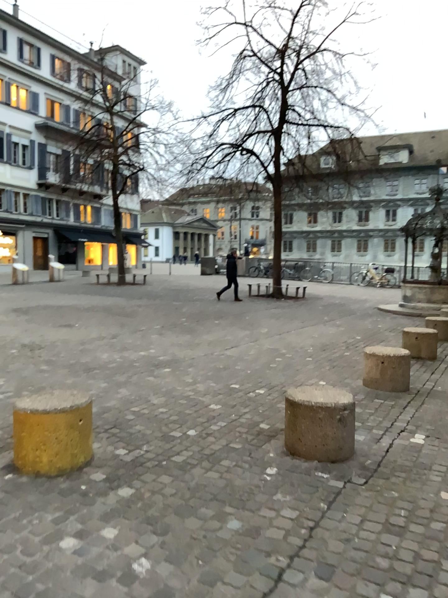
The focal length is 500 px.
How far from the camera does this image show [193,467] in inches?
128

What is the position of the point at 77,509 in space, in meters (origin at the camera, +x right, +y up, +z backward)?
(-0.79, -1.17, -2.69)

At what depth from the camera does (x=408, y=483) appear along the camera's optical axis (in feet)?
10.1

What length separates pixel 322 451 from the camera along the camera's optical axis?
3.35 m

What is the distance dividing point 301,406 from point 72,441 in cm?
150

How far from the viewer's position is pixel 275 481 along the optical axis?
3.07 meters

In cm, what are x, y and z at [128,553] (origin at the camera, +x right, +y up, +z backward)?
(-44, -121, -231)

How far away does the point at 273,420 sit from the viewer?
4.18 meters

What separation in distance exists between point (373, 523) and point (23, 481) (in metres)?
2.03

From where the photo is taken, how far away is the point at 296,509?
273 centimetres

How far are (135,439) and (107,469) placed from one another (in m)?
0.53

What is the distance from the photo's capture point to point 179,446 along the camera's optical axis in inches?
141

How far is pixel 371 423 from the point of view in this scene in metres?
4.22

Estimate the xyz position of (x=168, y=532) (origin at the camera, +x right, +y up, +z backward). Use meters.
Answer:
(-0.28, -1.20, -2.50)

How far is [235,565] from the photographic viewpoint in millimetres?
2234
